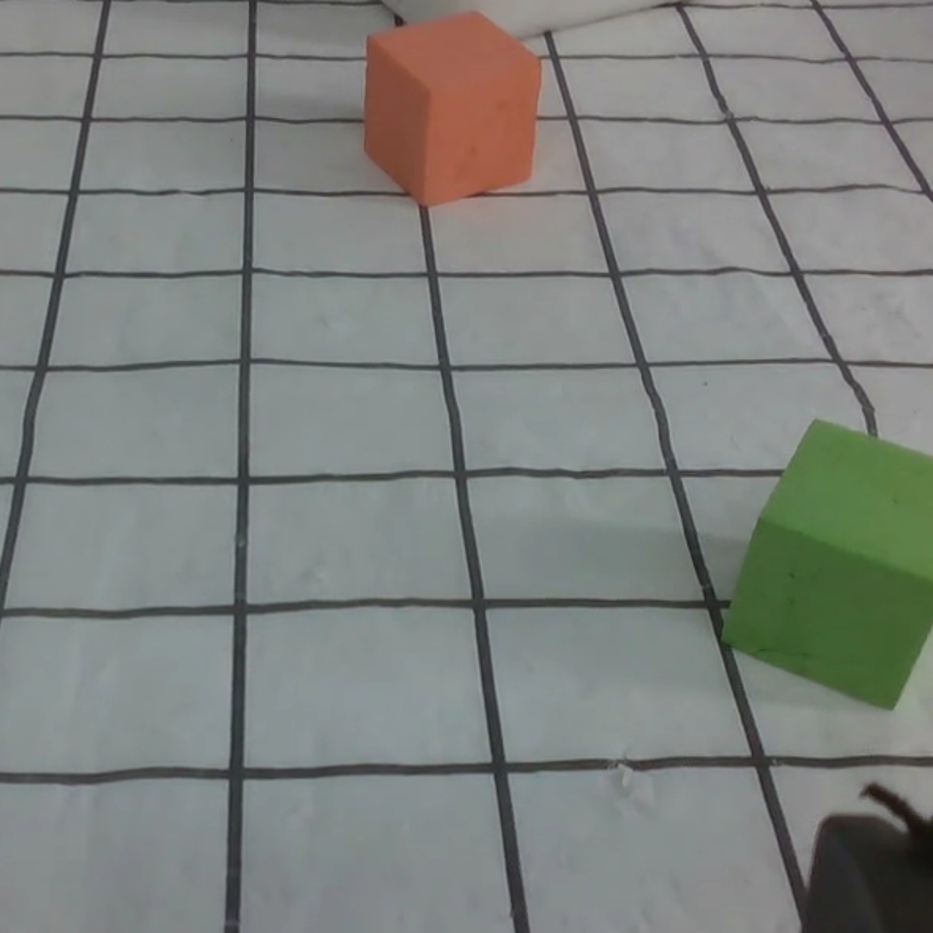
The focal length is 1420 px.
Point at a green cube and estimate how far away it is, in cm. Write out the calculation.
Pixel: (872, 509)
Opposite edges: (805, 677), (898, 446)
Size in pixels = √((898 − 805)² + (677 − 446)²) = 249 px
Physical size ≈ 4.8 cm
Depth = focal length × physical size / size in pixels = 1420 × 4.8 / 249 = 27.4 cm
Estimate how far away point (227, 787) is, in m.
0.259
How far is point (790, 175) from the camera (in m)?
0.419
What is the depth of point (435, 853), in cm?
25.1
